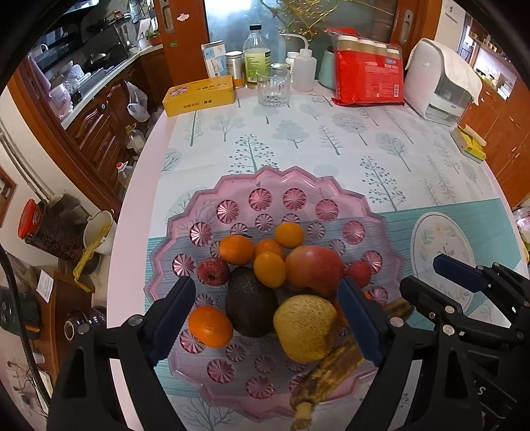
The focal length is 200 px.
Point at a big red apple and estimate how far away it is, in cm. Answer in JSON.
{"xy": [312, 268], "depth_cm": 19.1}
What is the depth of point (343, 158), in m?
0.348
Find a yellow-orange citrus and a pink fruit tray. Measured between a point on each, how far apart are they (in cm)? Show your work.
Yellow-orange citrus: at (270, 269), depth ≈ 19.5 cm
Pink fruit tray: at (291, 179), depth ≈ 24.4 cm
Gap across the image ≈ 10.3 cm
Depth gap = 24.4 − 19.5 = 4.9 cm
Straight-line distance = √(gap across the image² + depth gap²) = √(10.3² + 4.9²) = 11.4 cm
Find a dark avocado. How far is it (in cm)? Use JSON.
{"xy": [252, 306], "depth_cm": 18.6}
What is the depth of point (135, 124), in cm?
119.4
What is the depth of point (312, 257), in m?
0.197
